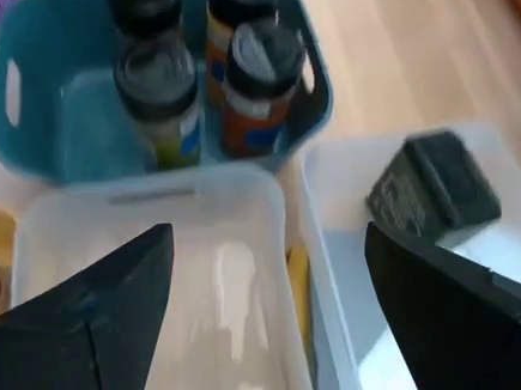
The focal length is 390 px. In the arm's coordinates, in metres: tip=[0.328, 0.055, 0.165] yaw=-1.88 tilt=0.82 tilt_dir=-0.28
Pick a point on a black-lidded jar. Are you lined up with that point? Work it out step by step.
Black-lidded jar: pixel (155, 72)
Going straight down, the gripper lands at: (257, 315)
Error right in the picture ≈ -0.054 m
Error up in the picture ≈ 0.109 m
Picture right, in the arm's axes = (cos(yaw), sin(yaw)) = (cos(-1.88), sin(-1.88)) = (-0.304, -0.953)
Picture up, in the arm's axes = (-sin(yaw), cos(yaw)) = (0.953, -0.304)
Move = error right × picture right + error up × picture up = -0.054 × (-0.304, -0.953) + 0.109 × (0.953, -0.304) = (0.120, 0.018) m
Goal = tip + move = (0.328, 0.055) + (0.120, 0.018) = (0.448, 0.073) m
Length of the move = √(0.120² + 0.018²) = 0.121 m
Lined up (within 0.02 m)? 0.121 ≥ 0.02, so no
